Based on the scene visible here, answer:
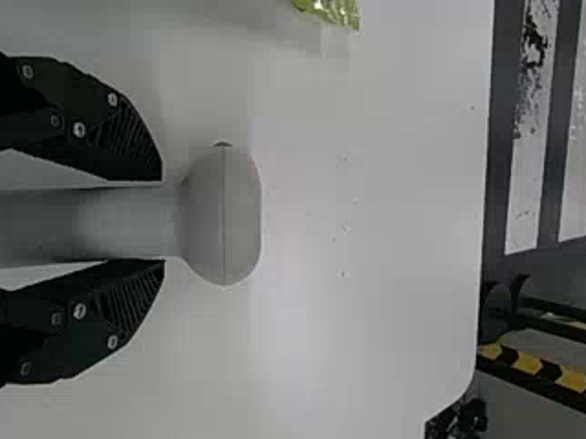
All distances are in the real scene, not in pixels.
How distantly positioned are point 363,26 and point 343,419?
1.030 ft

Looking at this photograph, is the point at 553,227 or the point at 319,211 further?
the point at 553,227

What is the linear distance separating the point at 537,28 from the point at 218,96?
2.463 m

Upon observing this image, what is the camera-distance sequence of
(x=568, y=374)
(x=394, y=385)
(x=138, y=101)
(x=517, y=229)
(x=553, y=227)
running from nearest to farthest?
(x=138, y=101)
(x=394, y=385)
(x=568, y=374)
(x=517, y=229)
(x=553, y=227)

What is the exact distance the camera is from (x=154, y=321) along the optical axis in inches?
8.81

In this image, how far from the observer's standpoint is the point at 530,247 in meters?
2.313

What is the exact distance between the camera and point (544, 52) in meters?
2.161

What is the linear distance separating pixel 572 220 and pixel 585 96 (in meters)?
0.820

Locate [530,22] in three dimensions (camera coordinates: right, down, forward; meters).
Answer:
(1.216, -1.012, 2.029)

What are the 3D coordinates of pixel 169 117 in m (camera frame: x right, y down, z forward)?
(-0.068, -0.056, 0.216)

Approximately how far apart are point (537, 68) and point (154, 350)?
252.4 cm

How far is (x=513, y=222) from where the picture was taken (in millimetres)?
2147

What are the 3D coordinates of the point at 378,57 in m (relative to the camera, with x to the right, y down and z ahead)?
(0.066, -0.127, 0.311)

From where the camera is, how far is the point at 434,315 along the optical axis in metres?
0.399

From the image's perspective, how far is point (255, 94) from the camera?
0.812 ft

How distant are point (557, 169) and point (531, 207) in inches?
15.22

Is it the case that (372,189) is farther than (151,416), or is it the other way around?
(372,189)

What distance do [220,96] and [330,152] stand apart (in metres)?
0.094

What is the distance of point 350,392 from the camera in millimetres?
332

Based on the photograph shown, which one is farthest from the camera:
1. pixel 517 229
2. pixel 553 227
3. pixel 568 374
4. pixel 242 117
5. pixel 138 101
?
pixel 553 227

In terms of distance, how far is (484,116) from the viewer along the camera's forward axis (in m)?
0.417

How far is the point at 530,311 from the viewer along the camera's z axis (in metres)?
2.344

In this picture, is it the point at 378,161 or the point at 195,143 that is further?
the point at 378,161
